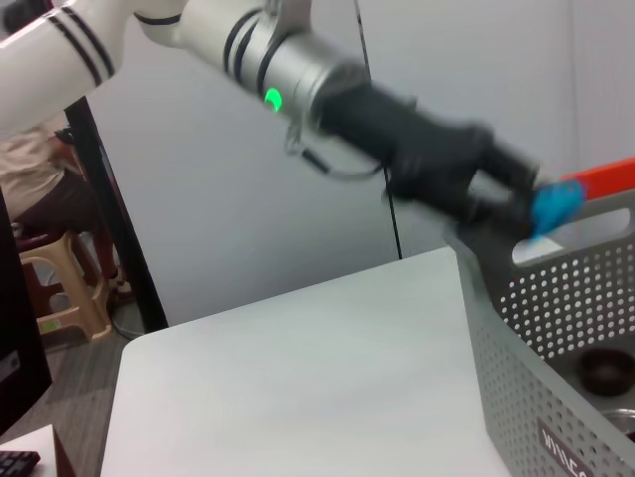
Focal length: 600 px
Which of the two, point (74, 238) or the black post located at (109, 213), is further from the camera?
point (74, 238)

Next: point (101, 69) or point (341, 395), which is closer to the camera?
point (101, 69)

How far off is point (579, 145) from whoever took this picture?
83.9 cm

